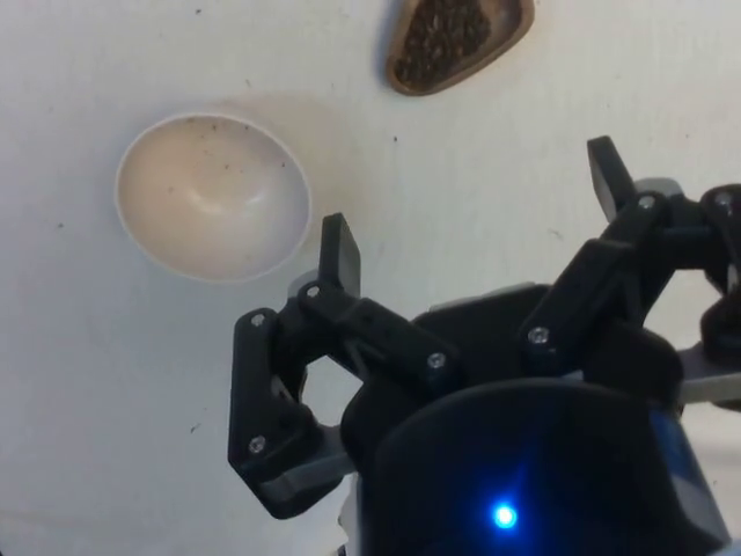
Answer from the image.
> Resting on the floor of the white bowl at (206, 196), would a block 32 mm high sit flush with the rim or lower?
Yes
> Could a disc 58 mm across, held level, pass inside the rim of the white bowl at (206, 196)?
Yes
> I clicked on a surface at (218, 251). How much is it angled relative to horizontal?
64°
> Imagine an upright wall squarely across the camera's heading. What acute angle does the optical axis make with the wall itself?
35°
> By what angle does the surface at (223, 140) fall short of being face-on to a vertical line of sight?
5°
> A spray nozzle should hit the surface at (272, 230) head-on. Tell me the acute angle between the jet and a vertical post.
62°
